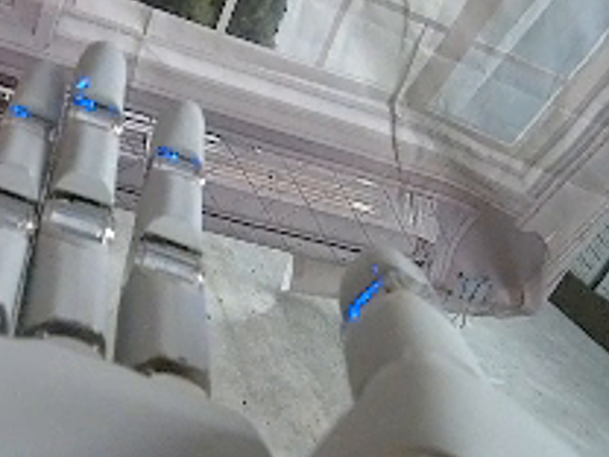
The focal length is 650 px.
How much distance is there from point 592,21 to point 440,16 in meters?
0.142

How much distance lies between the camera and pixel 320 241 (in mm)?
825

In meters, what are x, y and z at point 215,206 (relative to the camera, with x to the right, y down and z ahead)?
(-0.103, -0.023, 0.741)

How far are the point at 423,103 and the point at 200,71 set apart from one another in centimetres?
26.1

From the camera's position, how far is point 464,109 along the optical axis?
804 mm

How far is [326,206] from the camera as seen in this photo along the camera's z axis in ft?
2.659

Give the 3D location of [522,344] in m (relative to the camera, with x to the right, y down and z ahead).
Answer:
(0.378, 0.196, 1.402)

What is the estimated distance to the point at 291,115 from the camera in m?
0.747

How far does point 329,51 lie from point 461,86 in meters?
0.151

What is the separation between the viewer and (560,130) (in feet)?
2.705

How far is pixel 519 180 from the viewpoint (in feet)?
2.825

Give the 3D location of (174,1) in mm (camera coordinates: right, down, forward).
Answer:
(-130, -211, 638)

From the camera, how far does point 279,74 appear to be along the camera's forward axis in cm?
72.1

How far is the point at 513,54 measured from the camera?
76.7 cm

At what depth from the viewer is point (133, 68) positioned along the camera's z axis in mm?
650
